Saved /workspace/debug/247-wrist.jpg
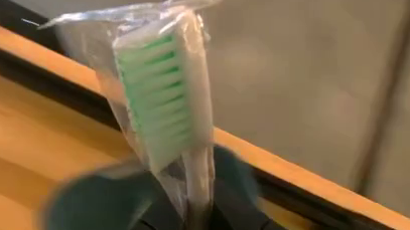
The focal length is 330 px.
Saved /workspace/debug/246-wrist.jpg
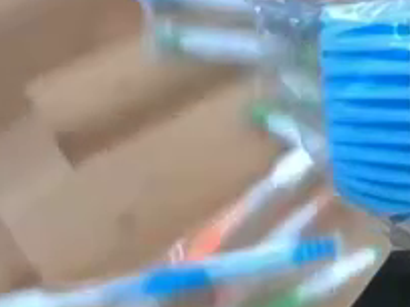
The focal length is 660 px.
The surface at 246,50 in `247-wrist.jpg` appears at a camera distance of 4.4 feet.
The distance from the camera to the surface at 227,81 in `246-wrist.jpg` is 1.2 feet.
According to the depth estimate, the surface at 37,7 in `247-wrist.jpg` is 4.0 feet from the camera.
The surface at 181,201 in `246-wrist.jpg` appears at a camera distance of 1.2 feet.
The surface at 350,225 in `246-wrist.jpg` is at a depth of 1.3 feet.
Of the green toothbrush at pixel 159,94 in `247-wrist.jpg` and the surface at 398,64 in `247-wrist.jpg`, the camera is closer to the green toothbrush at pixel 159,94 in `247-wrist.jpg`.
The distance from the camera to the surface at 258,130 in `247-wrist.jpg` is 4.1 feet.
